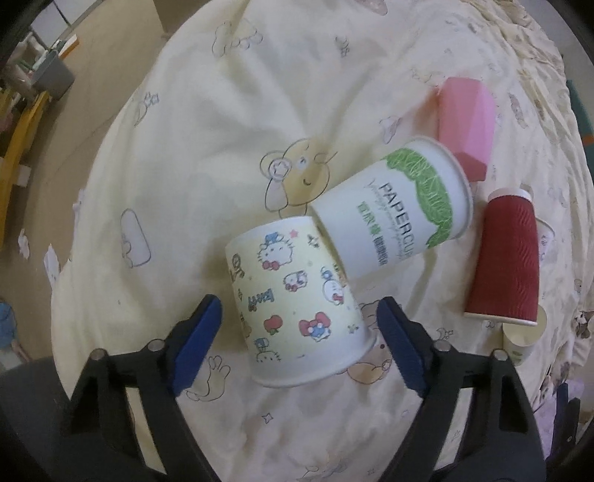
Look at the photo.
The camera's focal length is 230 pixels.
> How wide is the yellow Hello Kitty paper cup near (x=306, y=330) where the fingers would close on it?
5.2 cm.
